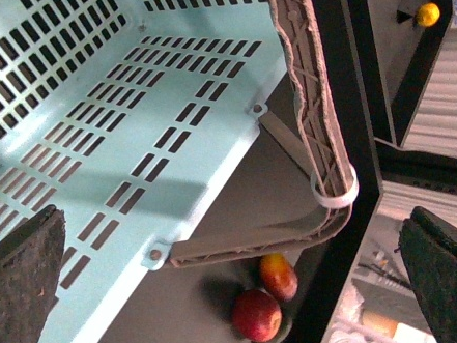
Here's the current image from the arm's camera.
- the basket at [18, 34] left-right offset (inches; use signs: + is right): -6.6
- viewer distance to the basket at [18, 34] (inches): 14.7
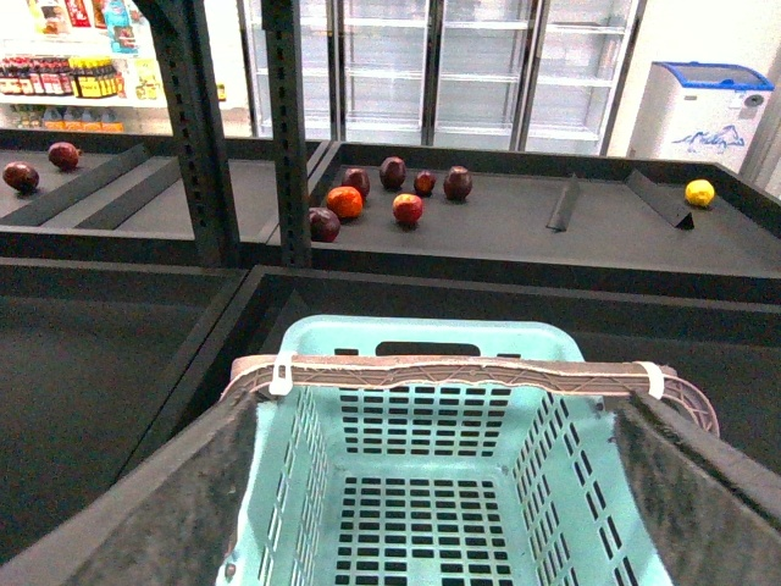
- viewer distance to the basket at [427, 336] (inches): 19.4
